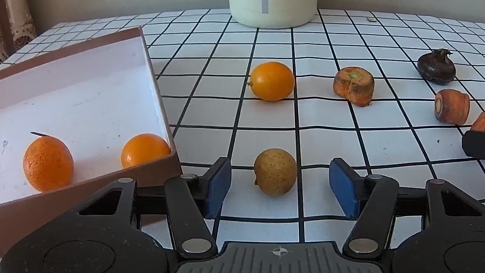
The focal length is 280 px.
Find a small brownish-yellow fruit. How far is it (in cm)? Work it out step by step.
Position in the image: (275, 168)
Edges: (275, 148), (275, 196)
Size in the image = 196 − 148 = 48 px
Physical size ≈ 2.8 cm
Distance from the camera = focal length × physical size ÷ size in the image = 280 × 2.8 ÷ 48 = 16.3 cm
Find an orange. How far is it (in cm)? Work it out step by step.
Position in the image: (273, 80)
Edges: (250, 74), (293, 88)
Size in the image = √((293 − 250)² + (88 − 74)²) = 45 px
Physical size ≈ 3.8 cm
Distance from the camera = focal length × physical size ÷ size in the image = 280 × 3.8 ÷ 45 = 23.6 cm
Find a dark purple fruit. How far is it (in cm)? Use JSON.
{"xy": [435, 67], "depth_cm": 26.6}
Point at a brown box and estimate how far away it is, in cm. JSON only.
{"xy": [91, 94], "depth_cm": 24.9}
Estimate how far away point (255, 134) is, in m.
0.21
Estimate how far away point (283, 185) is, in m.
0.15
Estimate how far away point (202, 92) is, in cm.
26.2
